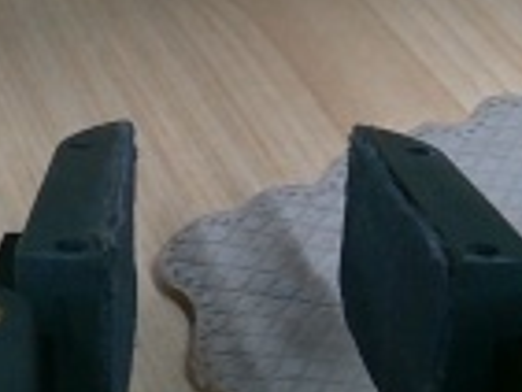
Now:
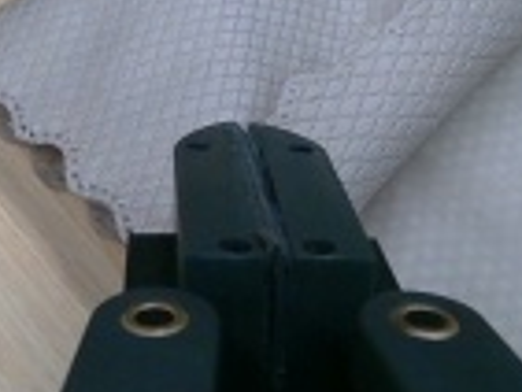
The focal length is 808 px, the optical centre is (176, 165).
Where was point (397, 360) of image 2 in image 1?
on the gripper
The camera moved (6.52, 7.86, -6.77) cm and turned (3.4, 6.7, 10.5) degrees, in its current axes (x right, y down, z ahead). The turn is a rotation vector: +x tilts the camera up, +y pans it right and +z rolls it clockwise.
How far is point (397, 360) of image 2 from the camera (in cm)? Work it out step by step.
In image 1: it moves with the camera, so can't triangulate
Depth ≈ 6.6 cm
